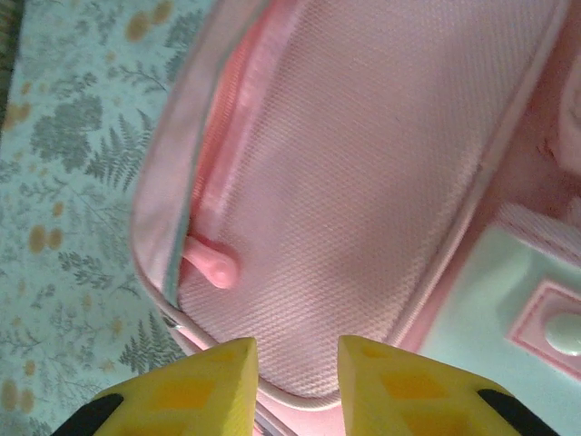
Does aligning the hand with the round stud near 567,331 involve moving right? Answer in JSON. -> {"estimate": true}
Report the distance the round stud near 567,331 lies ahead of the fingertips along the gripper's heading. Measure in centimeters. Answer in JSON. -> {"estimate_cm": 1.9}
